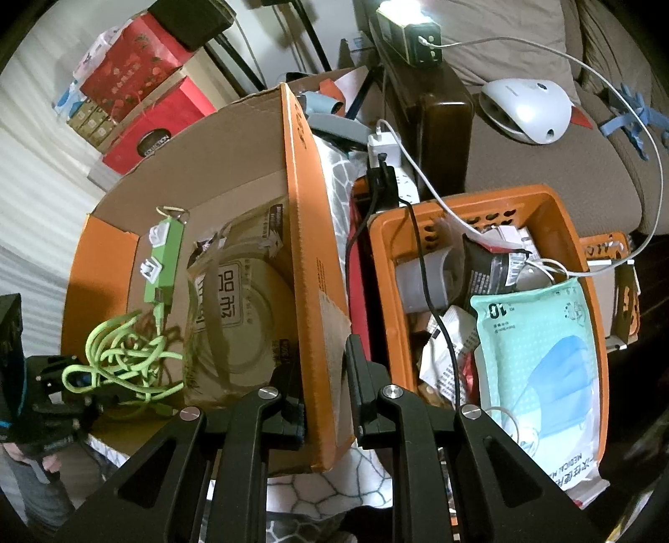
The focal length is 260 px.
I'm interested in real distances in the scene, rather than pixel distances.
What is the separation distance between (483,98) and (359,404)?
24.50 inches

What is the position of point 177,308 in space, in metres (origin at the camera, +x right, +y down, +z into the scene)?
(-0.167, 0.028, 0.238)

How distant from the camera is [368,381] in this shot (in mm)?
86

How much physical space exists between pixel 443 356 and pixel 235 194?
27.4 cm

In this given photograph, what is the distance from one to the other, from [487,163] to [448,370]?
34.3 centimetres

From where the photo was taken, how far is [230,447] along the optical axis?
0.167 ft

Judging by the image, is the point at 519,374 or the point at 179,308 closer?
the point at 519,374

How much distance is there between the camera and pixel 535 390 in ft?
0.508

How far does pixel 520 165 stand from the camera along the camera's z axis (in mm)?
321

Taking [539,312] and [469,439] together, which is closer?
[469,439]

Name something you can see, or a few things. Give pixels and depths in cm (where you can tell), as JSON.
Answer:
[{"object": "clear packet", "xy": [243, 318]}, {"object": "mask pack", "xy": [539, 347], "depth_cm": 16.6}, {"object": "open orange cardboard box", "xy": [309, 259]}, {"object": "green power bank", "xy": [161, 267]}, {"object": "orange basket", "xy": [564, 234]}, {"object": "white power strip", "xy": [405, 188]}]

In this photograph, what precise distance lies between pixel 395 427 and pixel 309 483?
0.132 m

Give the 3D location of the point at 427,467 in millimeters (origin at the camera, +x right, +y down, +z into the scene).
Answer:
(22, 43, 45)

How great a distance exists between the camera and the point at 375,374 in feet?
0.305

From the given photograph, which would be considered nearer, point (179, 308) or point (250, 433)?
point (250, 433)

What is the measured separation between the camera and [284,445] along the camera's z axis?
66 mm

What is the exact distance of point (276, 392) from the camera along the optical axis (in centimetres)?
7.6

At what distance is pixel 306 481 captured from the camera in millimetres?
143
